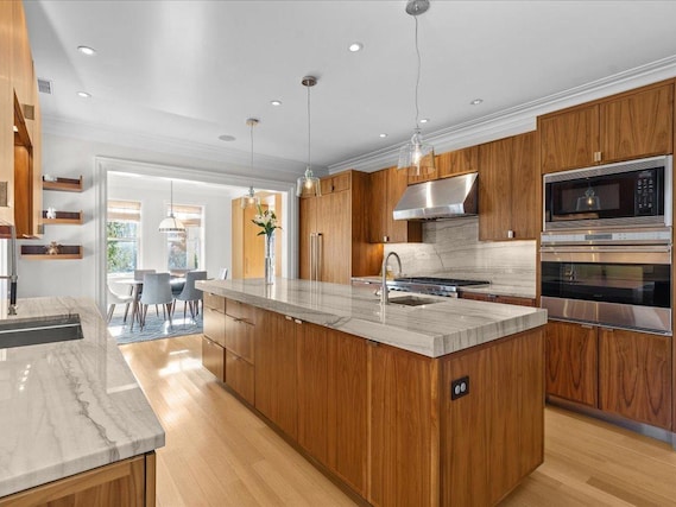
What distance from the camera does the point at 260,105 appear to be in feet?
11.4

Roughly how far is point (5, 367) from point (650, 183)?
357cm

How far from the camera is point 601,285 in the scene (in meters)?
2.72

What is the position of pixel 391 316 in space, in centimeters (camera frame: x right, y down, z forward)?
(26, 30, 172)

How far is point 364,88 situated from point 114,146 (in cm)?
314

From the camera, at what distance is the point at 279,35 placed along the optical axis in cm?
234

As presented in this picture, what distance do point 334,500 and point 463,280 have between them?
9.33 feet

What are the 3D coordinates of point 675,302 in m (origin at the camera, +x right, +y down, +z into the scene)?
(2.19, 0.32, 2.40)

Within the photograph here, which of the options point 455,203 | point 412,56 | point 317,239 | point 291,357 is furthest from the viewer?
point 317,239

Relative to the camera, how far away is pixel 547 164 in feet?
9.87

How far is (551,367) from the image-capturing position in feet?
9.60

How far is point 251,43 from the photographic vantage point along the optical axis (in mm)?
2422

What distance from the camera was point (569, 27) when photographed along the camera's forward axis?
234cm

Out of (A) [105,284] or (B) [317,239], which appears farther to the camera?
(B) [317,239]

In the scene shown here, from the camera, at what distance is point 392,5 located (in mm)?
2076

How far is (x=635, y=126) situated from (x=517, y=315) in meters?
1.87

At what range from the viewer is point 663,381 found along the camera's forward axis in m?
2.42

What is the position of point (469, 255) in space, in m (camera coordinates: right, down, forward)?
(1.55, 0.03, 4.23)

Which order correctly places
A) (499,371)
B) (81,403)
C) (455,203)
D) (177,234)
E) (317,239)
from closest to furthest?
(81,403), (499,371), (455,203), (317,239), (177,234)

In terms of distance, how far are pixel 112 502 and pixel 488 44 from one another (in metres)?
3.05

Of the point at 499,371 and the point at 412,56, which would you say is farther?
the point at 412,56

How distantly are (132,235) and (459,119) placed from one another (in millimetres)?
6541
